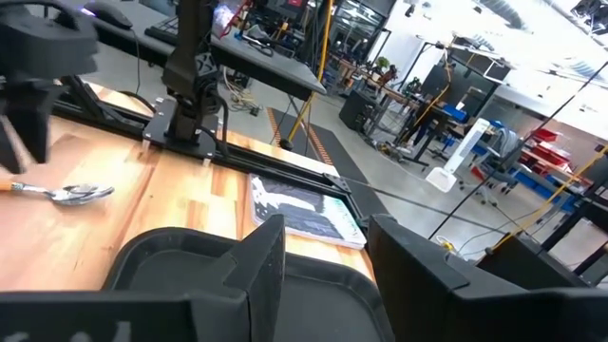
The depth of the spot at [417, 143] is 4.44 meters.
The real-world distance between the spot at [417, 143] and the spot at [476, 30] is approximately 2.01 meters.
Checking the spot at [19, 86] against the spot at [476, 30], the farther from the camera turns out to be the spot at [476, 30].
The nearer to the camera, of the spot at [413, 191] and the spot at [480, 29], is the spot at [413, 191].
Seen from the camera, the spot at [478, 137] lies at a depth of 3.89 meters.
Judging by eye, the spot at [400, 281] is 0.08 meters from the camera.
